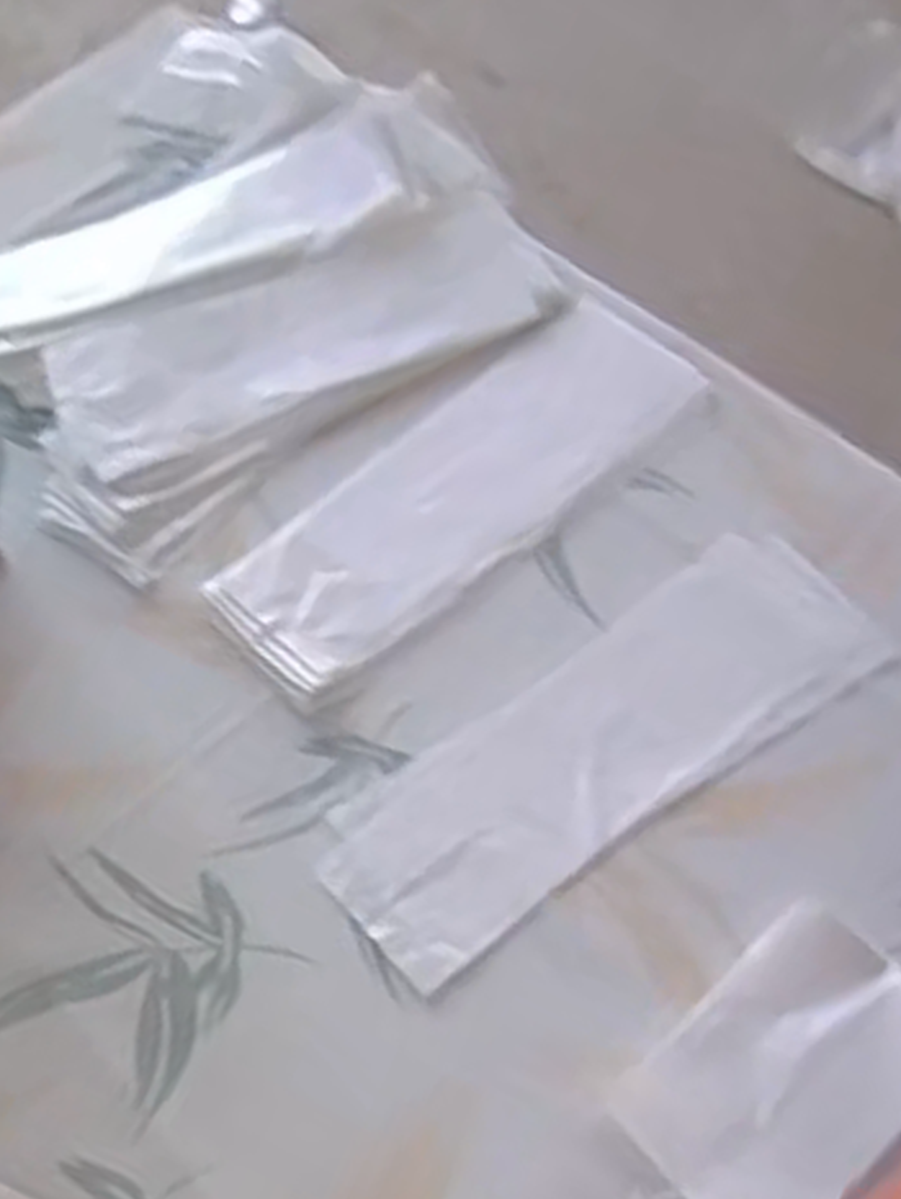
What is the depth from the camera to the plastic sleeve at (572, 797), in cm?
67.0
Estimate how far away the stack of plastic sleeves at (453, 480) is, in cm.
73.4
